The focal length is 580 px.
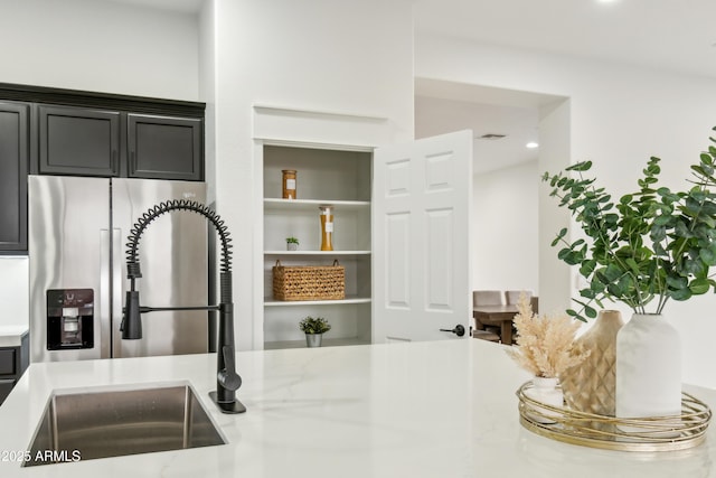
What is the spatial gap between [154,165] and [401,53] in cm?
171

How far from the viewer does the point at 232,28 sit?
3.38 meters

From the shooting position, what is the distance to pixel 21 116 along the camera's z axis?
10.6 ft

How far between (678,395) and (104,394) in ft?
4.50

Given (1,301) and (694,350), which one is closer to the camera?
(1,301)

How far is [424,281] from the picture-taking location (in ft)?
11.2

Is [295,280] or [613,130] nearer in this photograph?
[295,280]

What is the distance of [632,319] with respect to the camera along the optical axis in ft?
3.46

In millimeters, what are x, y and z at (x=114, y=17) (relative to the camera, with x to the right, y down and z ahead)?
(-1590, -1447, 3766)

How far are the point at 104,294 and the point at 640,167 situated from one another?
4.27 meters

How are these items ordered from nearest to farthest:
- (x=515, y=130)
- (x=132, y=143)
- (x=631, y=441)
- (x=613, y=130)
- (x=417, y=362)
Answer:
(x=631, y=441) < (x=417, y=362) < (x=132, y=143) < (x=613, y=130) < (x=515, y=130)

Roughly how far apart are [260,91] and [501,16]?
5.86 ft

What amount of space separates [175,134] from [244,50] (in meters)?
0.67

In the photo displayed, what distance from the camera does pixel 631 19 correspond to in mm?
4059

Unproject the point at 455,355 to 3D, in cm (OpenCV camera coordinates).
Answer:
(35, 41, 204)

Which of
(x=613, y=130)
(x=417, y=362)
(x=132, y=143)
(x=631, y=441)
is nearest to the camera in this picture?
(x=631, y=441)

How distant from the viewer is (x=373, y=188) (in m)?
3.75

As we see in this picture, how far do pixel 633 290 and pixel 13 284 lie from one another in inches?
147

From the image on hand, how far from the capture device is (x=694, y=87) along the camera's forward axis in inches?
206

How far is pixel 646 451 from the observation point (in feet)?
3.26

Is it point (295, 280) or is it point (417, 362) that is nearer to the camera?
point (417, 362)

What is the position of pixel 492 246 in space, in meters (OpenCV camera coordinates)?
(2.33, 0.14, 9.97)

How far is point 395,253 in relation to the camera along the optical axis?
360 centimetres
